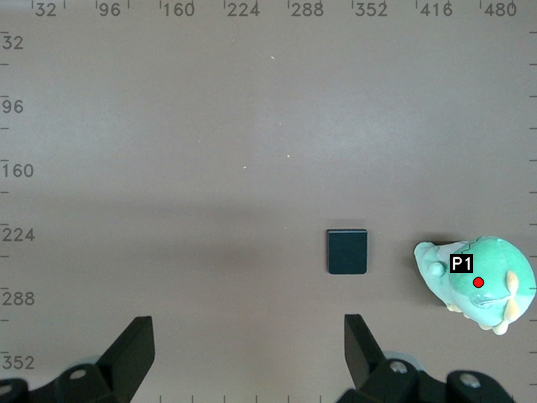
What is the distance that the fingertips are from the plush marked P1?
401 mm
